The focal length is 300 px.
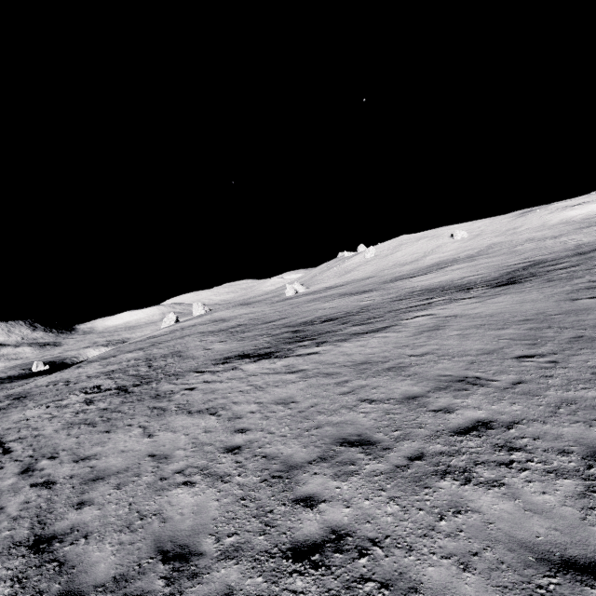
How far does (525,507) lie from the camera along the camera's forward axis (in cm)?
438

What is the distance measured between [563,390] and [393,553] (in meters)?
5.95

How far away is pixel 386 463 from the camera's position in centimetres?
609

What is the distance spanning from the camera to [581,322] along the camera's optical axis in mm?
11188

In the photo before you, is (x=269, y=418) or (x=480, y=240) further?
(x=480, y=240)

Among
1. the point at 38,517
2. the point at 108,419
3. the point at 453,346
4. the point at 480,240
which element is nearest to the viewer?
the point at 38,517

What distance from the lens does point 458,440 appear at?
6266 millimetres

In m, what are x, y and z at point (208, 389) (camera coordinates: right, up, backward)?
(-4.36, -4.45, -14.45)

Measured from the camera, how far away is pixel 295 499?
5.69 meters

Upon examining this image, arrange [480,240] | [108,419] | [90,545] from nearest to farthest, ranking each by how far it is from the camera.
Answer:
[90,545]
[108,419]
[480,240]

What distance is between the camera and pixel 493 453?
5.65 m

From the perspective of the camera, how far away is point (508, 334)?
38.8ft

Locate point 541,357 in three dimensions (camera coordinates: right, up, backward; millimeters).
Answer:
(7482, -1817, -9156)

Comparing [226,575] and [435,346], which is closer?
[226,575]

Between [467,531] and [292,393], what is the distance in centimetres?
748

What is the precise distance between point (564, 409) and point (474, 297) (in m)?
16.3

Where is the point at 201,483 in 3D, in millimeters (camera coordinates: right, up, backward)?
(-2243, -4323, -6934)

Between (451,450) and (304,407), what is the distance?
187 inches

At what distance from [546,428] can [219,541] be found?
656 centimetres

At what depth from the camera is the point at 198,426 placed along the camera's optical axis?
10.2m

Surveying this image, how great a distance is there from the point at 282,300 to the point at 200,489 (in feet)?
204

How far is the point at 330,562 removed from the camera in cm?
429
